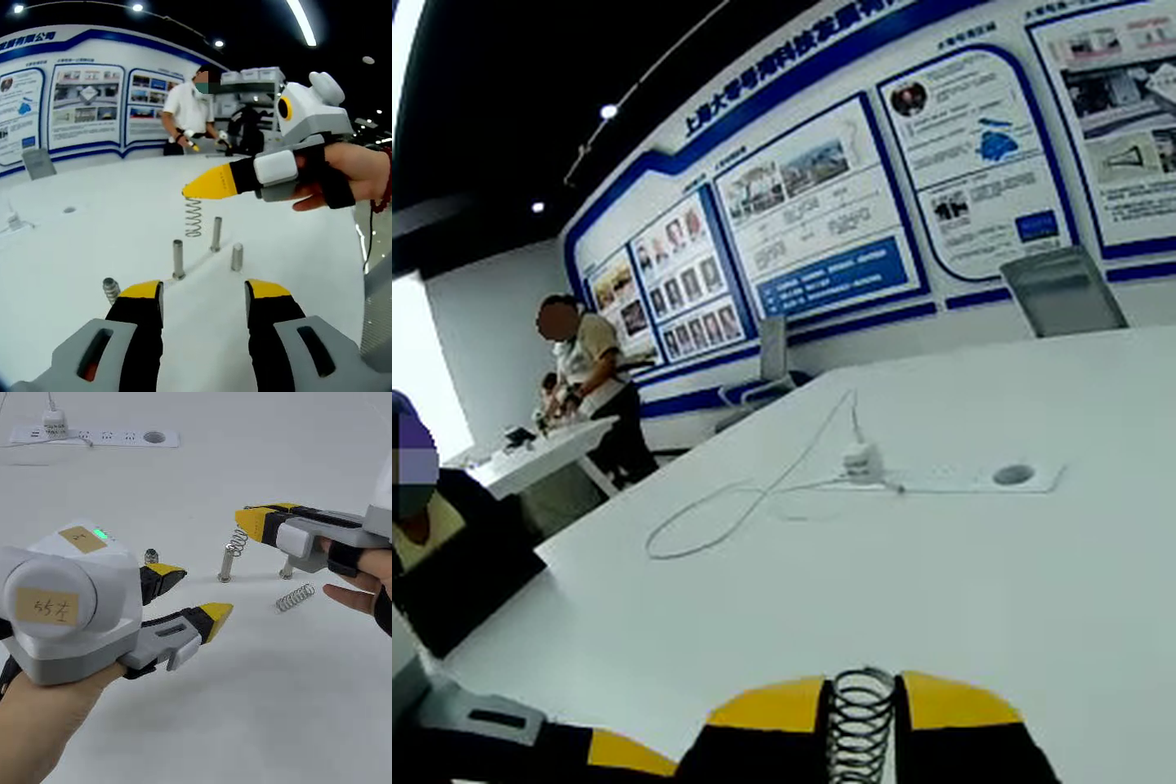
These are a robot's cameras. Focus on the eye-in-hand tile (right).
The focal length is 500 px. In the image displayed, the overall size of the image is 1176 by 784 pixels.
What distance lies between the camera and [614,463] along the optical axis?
2.557 metres

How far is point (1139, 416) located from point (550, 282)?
5.135 m

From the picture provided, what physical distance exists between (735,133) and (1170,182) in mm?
2321

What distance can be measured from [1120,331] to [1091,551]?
0.703 meters

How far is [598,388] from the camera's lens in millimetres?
2545

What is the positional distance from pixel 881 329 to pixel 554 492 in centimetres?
215.9

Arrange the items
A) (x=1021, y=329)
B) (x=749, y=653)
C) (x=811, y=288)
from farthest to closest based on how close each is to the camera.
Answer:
(x=811, y=288) > (x=1021, y=329) > (x=749, y=653)

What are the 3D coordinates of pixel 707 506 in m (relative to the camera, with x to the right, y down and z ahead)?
(-0.107, 0.153, 0.658)

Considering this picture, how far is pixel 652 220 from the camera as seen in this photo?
3.498m

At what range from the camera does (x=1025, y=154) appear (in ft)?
5.713

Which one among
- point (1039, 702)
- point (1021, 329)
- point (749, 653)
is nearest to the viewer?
point (1039, 702)

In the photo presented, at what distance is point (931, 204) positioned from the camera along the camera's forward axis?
212.6 cm

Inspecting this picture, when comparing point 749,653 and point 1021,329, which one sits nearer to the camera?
point 749,653

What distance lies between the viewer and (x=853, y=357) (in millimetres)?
2786

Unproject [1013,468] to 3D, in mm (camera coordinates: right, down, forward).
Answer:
(226, 74, 448)

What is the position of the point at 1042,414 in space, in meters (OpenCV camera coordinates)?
(0.318, 0.023, 0.555)

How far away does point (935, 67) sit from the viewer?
1.821m

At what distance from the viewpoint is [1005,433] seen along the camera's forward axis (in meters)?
0.540

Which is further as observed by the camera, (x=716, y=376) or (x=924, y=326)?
(x=716, y=376)

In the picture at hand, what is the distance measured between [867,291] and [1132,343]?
75.03 inches

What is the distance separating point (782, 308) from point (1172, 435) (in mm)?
2698

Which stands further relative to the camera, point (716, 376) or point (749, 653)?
point (716, 376)

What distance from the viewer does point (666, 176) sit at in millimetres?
3234
